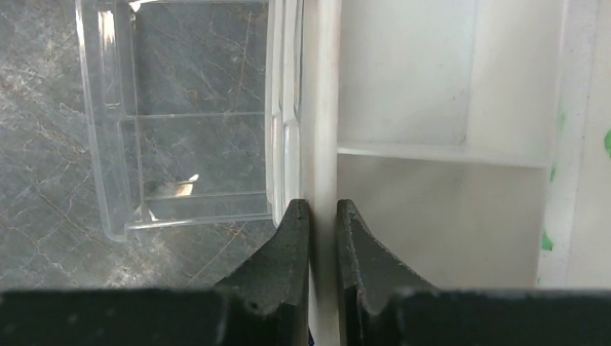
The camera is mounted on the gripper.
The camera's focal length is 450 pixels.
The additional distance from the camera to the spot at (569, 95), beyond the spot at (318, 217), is 0.110 m.
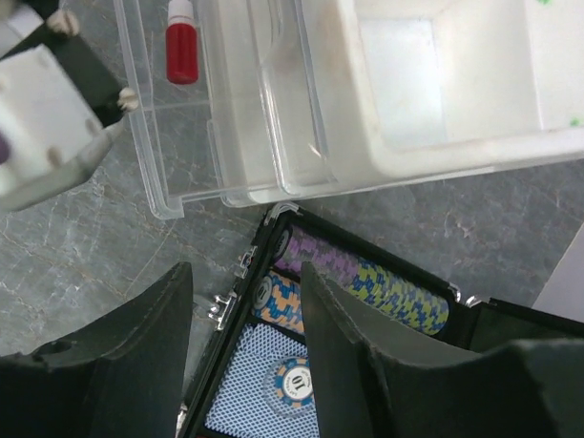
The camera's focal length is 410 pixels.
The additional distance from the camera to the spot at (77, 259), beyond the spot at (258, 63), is 0.081 m.
